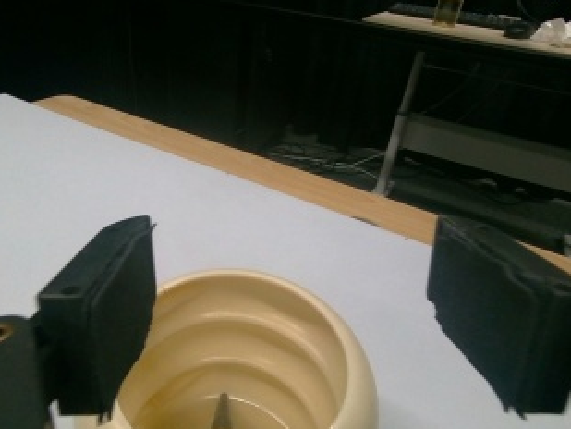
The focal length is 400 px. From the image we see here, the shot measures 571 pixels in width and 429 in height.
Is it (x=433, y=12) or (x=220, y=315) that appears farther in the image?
(x=433, y=12)

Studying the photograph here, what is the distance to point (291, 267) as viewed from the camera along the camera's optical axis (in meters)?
0.330

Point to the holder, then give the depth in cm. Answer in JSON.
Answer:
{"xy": [254, 354], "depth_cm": 19.8}

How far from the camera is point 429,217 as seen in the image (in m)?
0.465

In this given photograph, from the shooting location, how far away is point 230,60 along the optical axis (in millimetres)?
1517

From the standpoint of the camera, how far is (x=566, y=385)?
0.237 ft

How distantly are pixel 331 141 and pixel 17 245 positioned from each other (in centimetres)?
200.4

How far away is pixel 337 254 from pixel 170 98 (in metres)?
1.403

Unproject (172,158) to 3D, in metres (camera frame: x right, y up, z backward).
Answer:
(-0.132, 0.066, -0.460)

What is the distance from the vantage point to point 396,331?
0.289 meters

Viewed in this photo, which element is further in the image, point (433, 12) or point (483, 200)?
point (483, 200)

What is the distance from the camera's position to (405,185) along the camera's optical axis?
76.99 inches

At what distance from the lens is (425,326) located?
296 mm

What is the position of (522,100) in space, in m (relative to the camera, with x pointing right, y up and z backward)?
(0.888, 0.429, -1.575)

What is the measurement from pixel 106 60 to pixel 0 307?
1.347 metres

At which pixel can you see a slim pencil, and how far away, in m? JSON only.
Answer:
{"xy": [222, 415], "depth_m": 0.206}

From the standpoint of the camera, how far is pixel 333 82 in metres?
2.044

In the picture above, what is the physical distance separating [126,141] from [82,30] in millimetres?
1041

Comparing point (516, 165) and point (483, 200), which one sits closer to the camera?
point (516, 165)
